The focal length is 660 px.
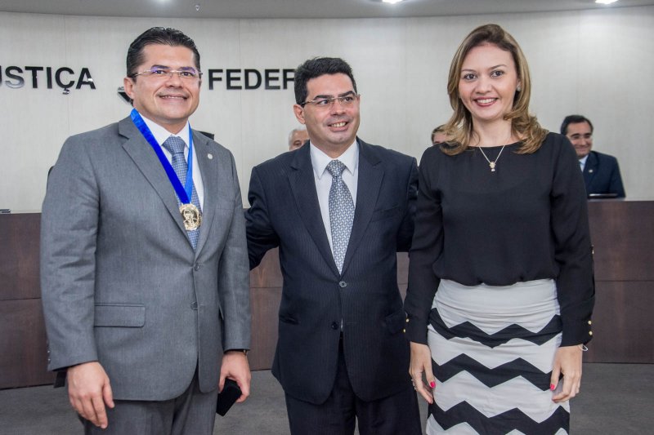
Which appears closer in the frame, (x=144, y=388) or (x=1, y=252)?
(x=144, y=388)

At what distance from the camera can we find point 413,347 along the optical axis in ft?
6.91

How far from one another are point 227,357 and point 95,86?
6489mm

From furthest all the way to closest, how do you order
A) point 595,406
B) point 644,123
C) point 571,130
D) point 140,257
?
point 644,123 > point 571,130 > point 595,406 > point 140,257

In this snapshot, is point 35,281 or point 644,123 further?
point 644,123

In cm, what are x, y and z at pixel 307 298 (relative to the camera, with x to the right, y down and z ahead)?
(-7, 29, 232)

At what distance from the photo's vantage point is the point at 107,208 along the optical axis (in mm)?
1824

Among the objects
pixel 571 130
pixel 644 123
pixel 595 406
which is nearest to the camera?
pixel 595 406

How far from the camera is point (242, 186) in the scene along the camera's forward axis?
8.42 metres

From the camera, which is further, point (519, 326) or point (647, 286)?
point (647, 286)

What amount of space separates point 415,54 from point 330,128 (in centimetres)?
626

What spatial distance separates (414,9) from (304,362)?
6.34 metres

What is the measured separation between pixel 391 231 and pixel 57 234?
1121mm

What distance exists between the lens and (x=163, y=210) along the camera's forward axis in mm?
1868

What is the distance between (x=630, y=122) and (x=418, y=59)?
106 inches

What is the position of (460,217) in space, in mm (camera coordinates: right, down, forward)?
(396, 0, 1948)

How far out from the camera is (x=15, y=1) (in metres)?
6.90

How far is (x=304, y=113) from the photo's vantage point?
8.25 ft

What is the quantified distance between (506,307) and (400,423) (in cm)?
71

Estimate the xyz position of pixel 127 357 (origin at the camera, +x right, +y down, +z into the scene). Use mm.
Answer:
(-559, 395, 1844)

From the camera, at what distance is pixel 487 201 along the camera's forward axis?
6.29 ft

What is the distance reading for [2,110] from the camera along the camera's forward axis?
24.5 feet

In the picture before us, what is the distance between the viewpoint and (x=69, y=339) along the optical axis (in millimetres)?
1737
